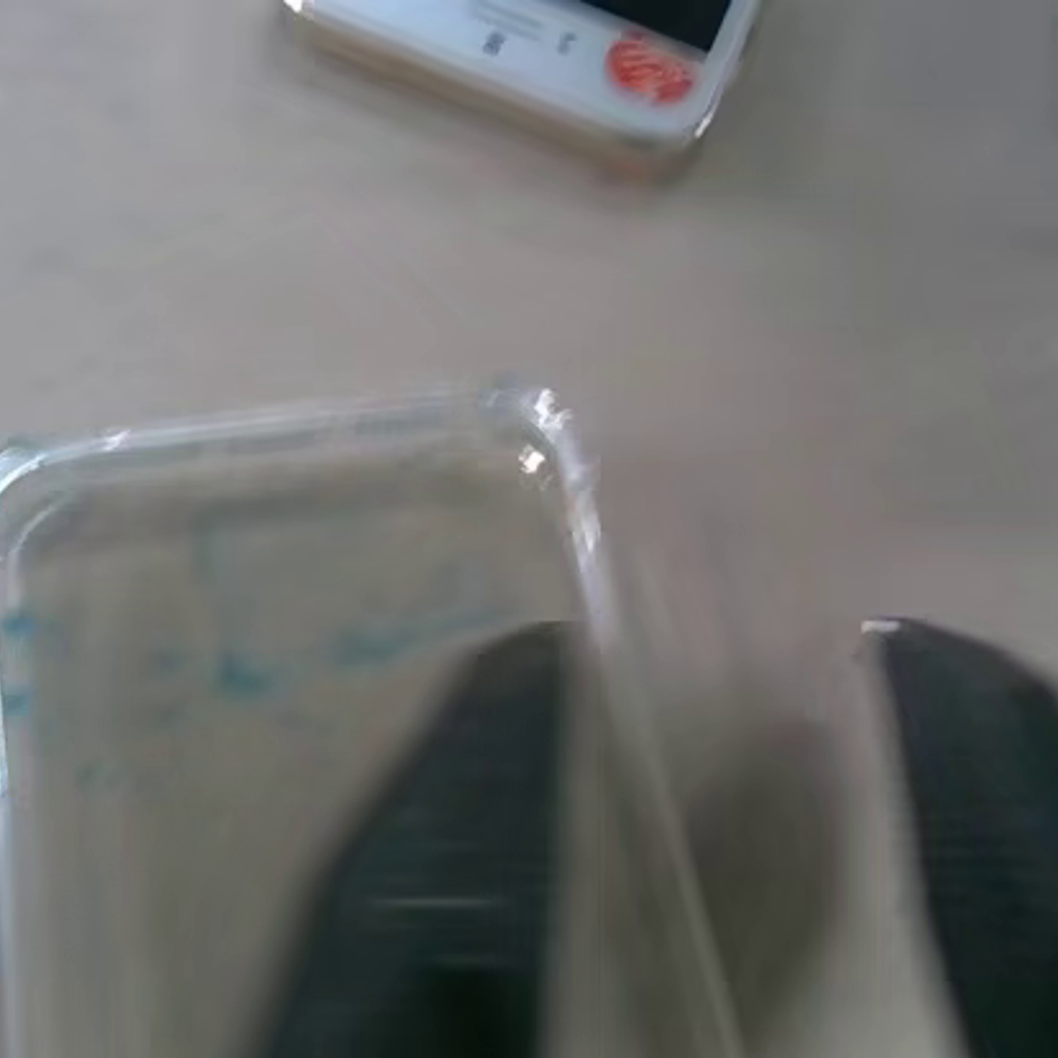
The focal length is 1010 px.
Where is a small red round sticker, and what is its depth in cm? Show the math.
Pixel: (645, 70)
Edges: (609, 49), (689, 94)
Apparent size = √((689 - 609)² + (94 - 49)²) = 92 px
Actual size ≈ 1.1 cm
Depth = focal length · actual size / apparent size = 1010 · 1.1 / 92 = 12.1 cm
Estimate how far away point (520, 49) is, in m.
0.121
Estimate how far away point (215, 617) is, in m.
0.103
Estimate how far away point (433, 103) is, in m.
0.123
